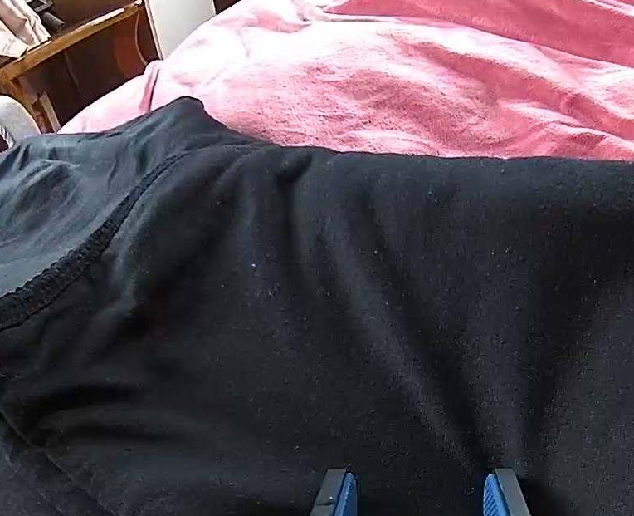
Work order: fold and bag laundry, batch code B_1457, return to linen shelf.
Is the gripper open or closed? It is open.
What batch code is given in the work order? The batch code in the work order is B_1457.
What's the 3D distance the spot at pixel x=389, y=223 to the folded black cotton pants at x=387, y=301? 27mm
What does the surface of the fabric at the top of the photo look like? It looks soft and slightly fuzzy, with wrinkles across it.
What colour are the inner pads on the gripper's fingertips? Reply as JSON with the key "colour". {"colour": "blue"}
